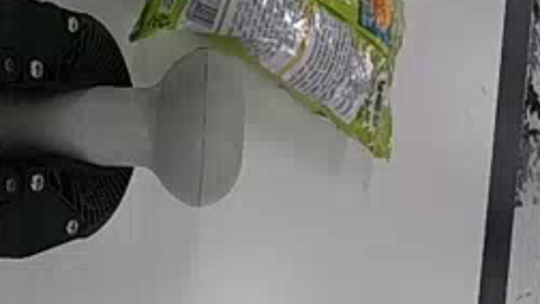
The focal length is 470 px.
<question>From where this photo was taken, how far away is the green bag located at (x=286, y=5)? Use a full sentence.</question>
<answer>The green bag located at (x=286, y=5) appears at a camera distance of 28.1 cm.</answer>
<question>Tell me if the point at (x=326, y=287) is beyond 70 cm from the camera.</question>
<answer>No.</answer>
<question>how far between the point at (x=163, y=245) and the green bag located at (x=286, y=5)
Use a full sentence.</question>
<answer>The real-world distance between the point at (x=163, y=245) and the green bag located at (x=286, y=5) is approximately 16.8 cm.</answer>
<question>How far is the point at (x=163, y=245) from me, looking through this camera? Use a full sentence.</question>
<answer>The point at (x=163, y=245) lies at roughly 29.6 cm from the camera.</answer>
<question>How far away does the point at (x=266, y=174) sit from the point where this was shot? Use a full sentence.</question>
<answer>The estimated depth of the point at (x=266, y=174) from the camera is 34.3 cm.</answer>
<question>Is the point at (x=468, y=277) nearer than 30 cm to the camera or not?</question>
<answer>No.</answer>
